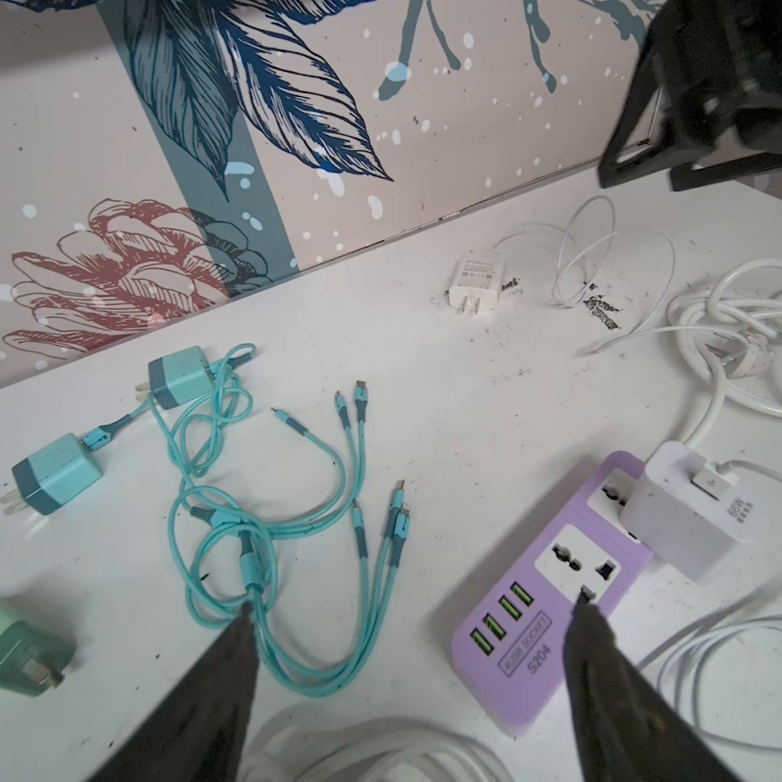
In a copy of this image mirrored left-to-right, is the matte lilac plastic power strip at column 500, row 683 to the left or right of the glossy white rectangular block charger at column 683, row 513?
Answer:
Right
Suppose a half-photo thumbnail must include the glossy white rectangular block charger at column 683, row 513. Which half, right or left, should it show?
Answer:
Right
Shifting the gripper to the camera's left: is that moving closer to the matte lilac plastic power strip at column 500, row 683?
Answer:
No
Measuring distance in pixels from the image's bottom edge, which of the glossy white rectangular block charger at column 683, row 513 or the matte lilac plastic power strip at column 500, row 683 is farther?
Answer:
The glossy white rectangular block charger
